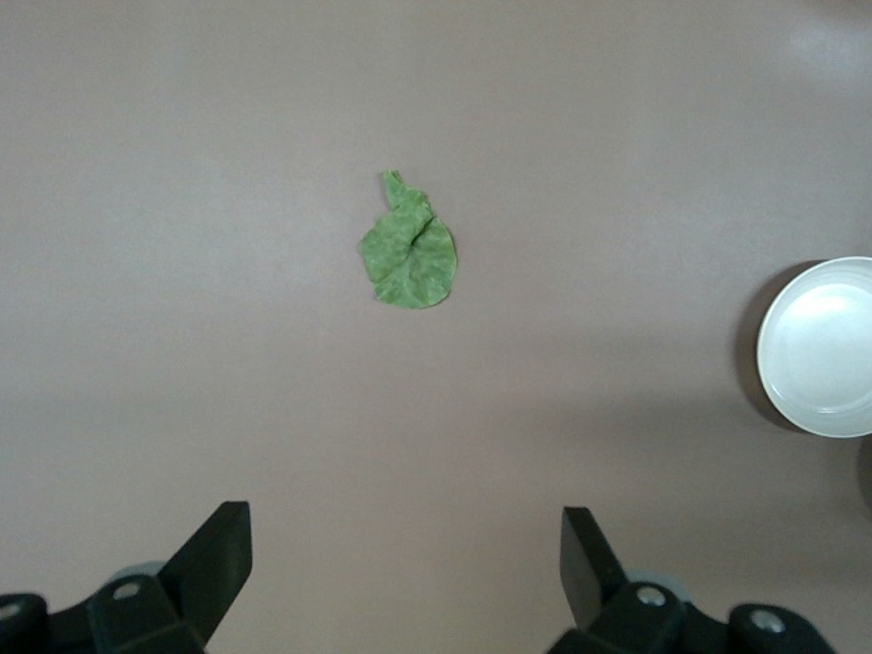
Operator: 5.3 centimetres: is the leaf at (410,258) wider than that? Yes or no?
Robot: yes
